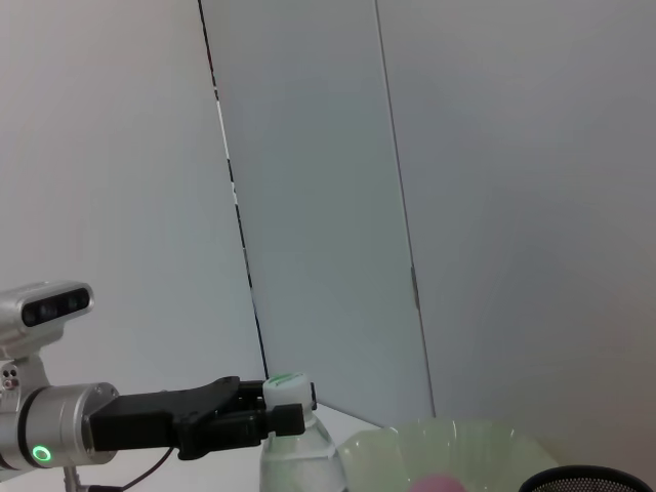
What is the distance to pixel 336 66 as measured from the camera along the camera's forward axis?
70.8 centimetres

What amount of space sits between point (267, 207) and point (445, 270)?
36.6 centimetres

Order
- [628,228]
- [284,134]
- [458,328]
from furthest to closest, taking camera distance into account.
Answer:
1. [284,134]
2. [458,328]
3. [628,228]

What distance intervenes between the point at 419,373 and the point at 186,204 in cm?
46.1

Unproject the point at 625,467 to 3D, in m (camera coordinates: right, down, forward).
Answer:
(0.237, 0.180, 0.511)

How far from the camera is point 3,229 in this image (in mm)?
814

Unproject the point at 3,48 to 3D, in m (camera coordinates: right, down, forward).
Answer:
(-0.429, -0.257, 0.809)

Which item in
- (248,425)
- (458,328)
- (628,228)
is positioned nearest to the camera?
(248,425)

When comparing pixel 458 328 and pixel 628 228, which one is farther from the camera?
pixel 458 328

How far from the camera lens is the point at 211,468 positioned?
0.748m

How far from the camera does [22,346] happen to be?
0.428 metres

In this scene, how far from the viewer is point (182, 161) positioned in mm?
951

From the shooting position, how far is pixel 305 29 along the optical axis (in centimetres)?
74.4

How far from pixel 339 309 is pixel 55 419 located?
0.444m

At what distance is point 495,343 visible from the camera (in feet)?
1.963

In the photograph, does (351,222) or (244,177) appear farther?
(244,177)

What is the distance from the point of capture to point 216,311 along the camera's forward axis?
98.8 cm

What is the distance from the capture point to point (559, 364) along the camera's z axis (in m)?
0.543

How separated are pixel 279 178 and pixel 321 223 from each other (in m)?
0.111

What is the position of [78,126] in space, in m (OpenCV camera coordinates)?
(-0.354, -0.167, 0.864)

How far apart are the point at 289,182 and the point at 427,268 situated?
0.907 feet

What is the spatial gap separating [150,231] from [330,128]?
345 millimetres

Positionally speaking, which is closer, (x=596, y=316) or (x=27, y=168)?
(x=596, y=316)
